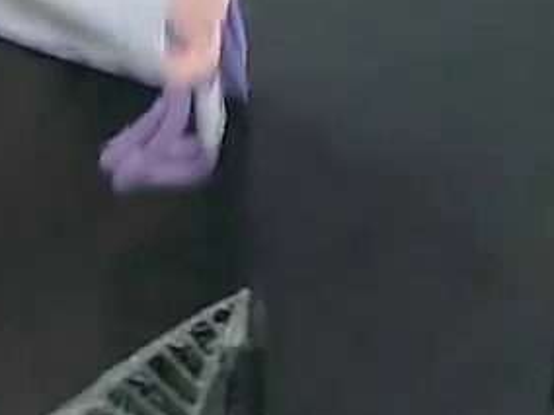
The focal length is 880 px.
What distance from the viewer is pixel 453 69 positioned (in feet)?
1.21

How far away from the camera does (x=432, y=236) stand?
0.32m

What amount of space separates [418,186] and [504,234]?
37 millimetres

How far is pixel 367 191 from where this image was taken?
332 millimetres

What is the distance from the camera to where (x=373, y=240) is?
1.052ft

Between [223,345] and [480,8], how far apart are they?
30.9 cm

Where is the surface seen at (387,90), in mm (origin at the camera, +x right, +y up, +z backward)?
(46, 49, -361)

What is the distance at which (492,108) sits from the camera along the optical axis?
35.8 cm

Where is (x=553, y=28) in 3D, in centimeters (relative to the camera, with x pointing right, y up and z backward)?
(12.5, 8.1, -38.6)

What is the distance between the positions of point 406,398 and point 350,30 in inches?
6.59

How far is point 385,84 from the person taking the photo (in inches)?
14.26

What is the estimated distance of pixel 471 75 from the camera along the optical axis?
36.8 centimetres

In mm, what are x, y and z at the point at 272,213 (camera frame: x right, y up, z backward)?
(-2, -2, -325)

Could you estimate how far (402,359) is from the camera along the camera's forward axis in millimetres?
296

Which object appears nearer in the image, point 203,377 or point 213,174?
point 203,377

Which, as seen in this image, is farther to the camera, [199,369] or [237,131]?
[237,131]

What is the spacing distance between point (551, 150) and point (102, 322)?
0.18 m

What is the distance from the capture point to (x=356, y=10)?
1.268ft

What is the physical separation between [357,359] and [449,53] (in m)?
0.15

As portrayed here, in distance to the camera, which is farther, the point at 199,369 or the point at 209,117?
the point at 209,117
